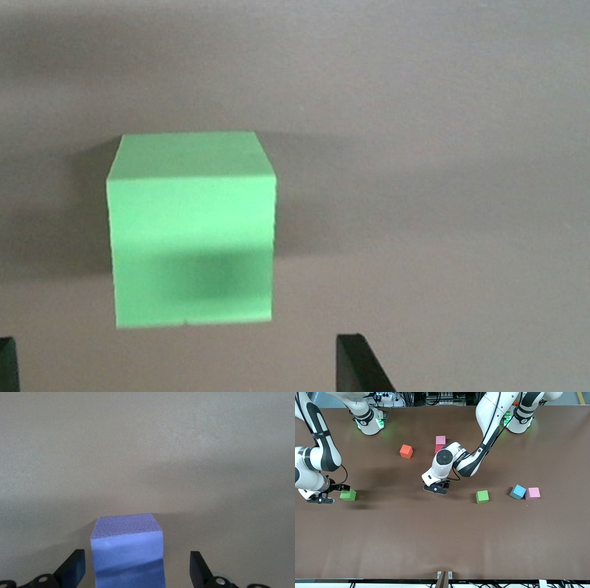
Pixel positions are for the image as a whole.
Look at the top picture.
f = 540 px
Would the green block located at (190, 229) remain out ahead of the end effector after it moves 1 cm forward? Yes.
